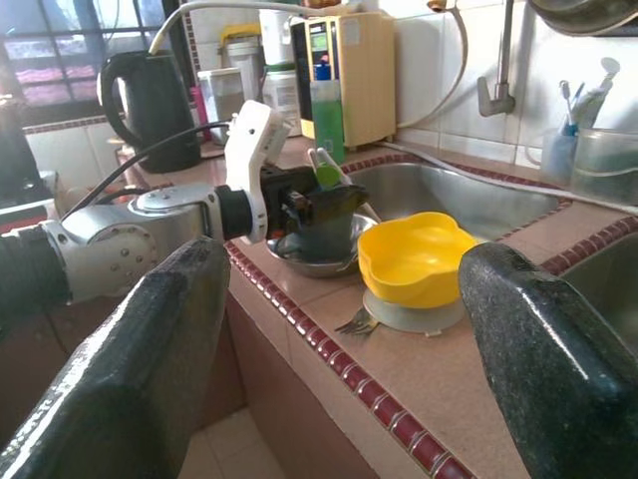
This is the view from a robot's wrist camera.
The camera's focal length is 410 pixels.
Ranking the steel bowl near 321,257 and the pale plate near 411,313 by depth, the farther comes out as the steel bowl.
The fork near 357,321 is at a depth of 0.376 meters.
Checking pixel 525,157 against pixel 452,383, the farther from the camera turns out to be pixel 525,157.
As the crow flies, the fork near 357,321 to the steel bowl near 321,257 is 0.089 meters.
